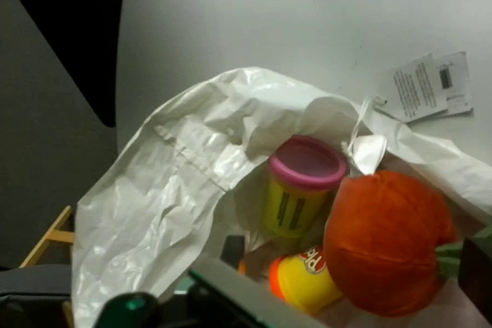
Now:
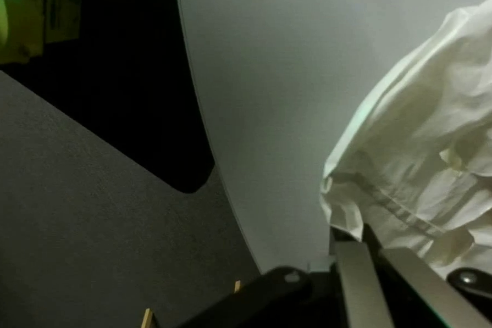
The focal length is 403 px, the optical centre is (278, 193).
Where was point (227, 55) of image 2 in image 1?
[145, 54]
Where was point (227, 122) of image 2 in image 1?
[133, 95]
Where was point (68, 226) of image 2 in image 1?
[19, 100]
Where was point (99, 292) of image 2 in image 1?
[26, 173]
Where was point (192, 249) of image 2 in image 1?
hidden
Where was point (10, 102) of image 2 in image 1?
out of view
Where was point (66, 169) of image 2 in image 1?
[37, 46]
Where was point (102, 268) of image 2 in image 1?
[37, 153]
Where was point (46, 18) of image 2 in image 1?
out of view
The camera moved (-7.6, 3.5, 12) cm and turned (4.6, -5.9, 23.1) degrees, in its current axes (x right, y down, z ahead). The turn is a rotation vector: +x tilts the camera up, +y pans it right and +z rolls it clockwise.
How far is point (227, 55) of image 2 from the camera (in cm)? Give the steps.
Same point in image 1: (145, 54)
Lens distortion: small
With the camera's turn undone = (145, 54) rotated by (-4.6, 5.9, -23.1) degrees = (156, 144)
Disparity in y = 144 - 55 = 89 px
Pixels from centre = 144 - 193 = -49 px
Depth = (focal length · move down - pixels from centre · move ahead) / disparity = (403 · 3.5 - (-49) · 12) / 89 = (1410.5 - (-588)) / 89 = 1998.5 / 89 = 22.5 cm
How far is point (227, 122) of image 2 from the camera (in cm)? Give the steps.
Same point in image 1: (133, 95)
Lens distortion: small
With the camera's turn undone = (133, 95) rotated by (-4.6, 5.9, -23.1) degrees = (160, 184)
Disparity in x = 160 - 227 = -67 px
Pixels from centre = 160 - 278 = -118 px
Depth = (focal length · move right - pixels from centre · move ahead) / disparity = (403 · (-7.6) - (-118) · 12) / (-67) = (-3062.8 - (-1416)) / (-67) = -1646.8 / (-67) = 24.6 cm
